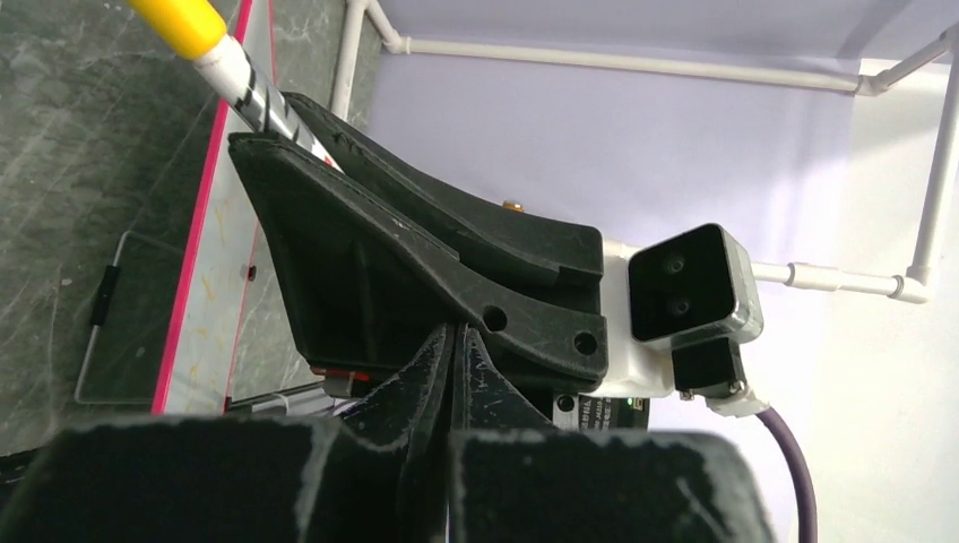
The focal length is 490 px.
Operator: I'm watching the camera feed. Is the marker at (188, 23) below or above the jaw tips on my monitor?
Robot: above
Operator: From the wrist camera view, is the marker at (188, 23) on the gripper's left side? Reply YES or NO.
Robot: YES
